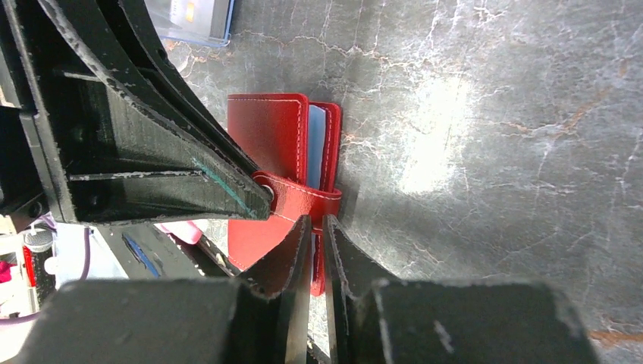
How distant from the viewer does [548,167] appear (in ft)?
0.346

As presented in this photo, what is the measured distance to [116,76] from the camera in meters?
0.111

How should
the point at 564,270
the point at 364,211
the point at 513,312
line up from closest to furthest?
the point at 513,312 < the point at 564,270 < the point at 364,211

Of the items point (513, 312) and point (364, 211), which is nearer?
point (513, 312)

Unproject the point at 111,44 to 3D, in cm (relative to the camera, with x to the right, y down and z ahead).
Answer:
(-7.3, -4.8, 11.3)

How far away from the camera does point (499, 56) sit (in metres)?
0.111

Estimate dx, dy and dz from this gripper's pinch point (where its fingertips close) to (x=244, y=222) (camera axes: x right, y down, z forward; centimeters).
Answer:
(-4.3, 0.6, 4.5)

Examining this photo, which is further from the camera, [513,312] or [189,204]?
[189,204]

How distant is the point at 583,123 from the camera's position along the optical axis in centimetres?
9.8

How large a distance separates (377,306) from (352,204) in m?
0.129

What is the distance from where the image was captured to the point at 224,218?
151 mm

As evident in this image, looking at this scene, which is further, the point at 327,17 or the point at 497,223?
the point at 327,17

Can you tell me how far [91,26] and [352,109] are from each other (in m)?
0.103

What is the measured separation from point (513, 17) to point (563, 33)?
1.6 centimetres

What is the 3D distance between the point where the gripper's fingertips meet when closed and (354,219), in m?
0.022

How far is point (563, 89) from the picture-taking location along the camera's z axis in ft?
0.329

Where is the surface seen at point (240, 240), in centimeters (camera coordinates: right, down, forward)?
(-4.9, 3.5, 20.2)

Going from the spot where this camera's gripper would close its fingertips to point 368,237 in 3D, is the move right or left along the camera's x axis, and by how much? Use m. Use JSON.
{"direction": "right", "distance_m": 0.024}

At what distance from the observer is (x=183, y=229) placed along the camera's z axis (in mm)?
286

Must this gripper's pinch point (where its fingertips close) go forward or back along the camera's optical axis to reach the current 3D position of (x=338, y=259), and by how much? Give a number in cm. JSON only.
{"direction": "back", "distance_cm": 5.8}

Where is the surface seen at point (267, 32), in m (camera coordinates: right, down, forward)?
(-0.030, -0.086, 0.186)

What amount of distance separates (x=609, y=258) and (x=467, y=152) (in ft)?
0.173

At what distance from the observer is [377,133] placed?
14.7 centimetres

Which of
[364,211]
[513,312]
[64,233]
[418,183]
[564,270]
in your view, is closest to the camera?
[513,312]

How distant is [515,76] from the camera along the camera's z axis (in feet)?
0.355

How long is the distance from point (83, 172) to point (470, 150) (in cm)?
14.8

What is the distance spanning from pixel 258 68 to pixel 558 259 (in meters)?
0.173
